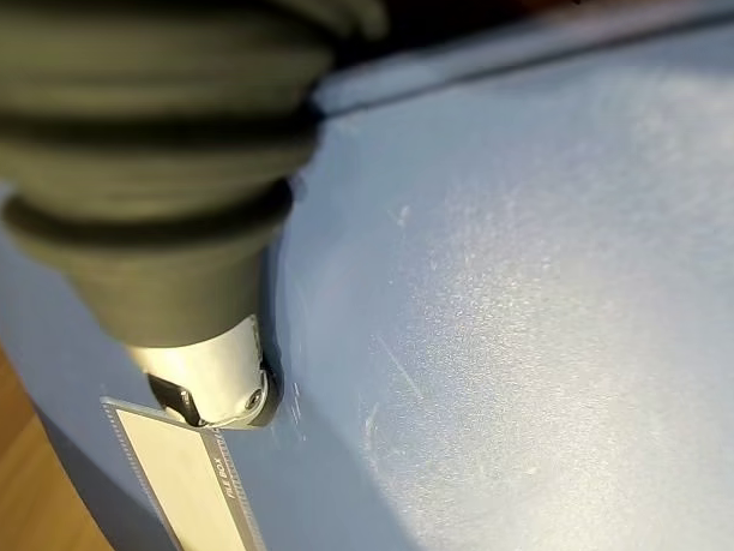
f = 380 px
> How much distance separates the camera from pixel <319, 311>? Answer in mm.
roughly 86mm
> Along the viewing direction, how far away is pixel <523, 419>? Answer in mm.
roughly 79mm
> does pixel <254, 449> sit closer to the lens than pixel <546, 155> does
nope
> Which is closer to the camera if you compare pixel <301, 406> and pixel <717, 471>?
pixel <717, 471>
> Depth reading at pixel <280, 289>? Answer in mm.
roughly 88mm
> How far is it from pixel <717, 471> over to pixel <546, 155>? Answer in mm.
roughly 63mm
> If you stretched a string from pixel <280, 289> straight to pixel <319, 311>, how long would it be? Answer in mm.
roughly 11mm
> How long would a straight line from pixel <523, 419> to pixel <301, 406> be? Answer in mm.
roughly 55mm
